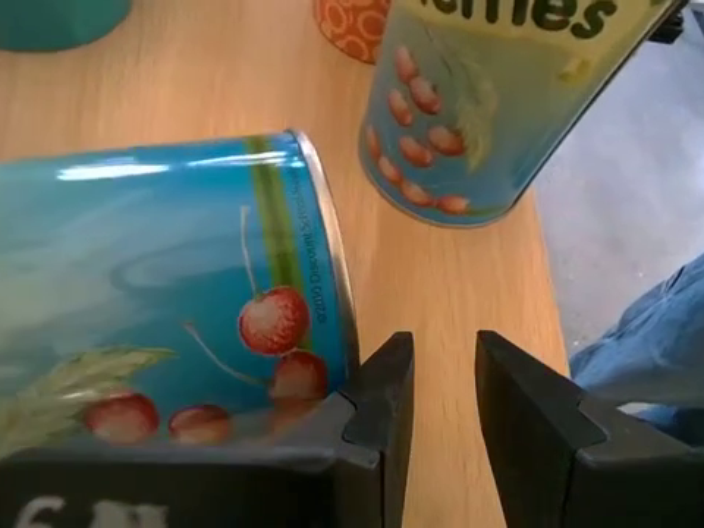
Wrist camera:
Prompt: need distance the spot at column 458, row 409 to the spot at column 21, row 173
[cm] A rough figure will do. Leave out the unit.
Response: 12

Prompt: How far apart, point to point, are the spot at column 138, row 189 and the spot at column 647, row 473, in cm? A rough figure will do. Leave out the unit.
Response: 8

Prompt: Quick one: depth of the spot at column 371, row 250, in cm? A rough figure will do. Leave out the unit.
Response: 16

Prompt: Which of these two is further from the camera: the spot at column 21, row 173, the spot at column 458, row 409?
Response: spot at column 458, row 409

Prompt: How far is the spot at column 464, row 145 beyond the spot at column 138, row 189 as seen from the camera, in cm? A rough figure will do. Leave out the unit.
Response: 5

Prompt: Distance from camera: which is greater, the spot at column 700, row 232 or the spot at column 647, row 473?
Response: spot at column 700, row 232

